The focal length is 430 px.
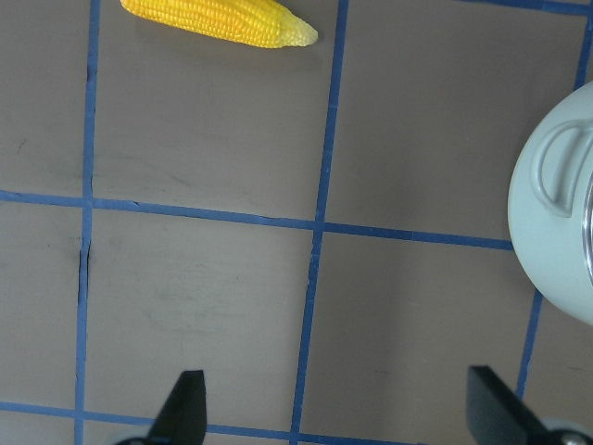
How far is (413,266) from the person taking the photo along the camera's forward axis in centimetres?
44.6

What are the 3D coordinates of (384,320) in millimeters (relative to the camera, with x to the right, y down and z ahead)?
(88, 104, 454)

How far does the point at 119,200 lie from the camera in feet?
1.44

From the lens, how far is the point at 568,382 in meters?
0.46

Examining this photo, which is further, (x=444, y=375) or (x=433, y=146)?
(x=444, y=375)

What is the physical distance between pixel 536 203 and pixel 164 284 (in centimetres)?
36.2

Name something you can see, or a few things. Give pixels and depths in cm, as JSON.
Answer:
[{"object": "corn", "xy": [218, 20], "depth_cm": 37.8}]

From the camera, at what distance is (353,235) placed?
0.44 metres

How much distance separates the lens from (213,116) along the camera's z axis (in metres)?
0.43

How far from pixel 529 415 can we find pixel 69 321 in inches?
18.28

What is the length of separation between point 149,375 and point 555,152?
0.44 metres

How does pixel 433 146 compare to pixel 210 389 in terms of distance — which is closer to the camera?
pixel 433 146

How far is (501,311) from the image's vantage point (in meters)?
0.45

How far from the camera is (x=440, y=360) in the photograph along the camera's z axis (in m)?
0.46

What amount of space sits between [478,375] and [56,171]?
0.44 meters

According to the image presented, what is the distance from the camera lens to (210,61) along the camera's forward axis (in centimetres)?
42.0

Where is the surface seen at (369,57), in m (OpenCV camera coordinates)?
(0.067, -0.161, 0.418)
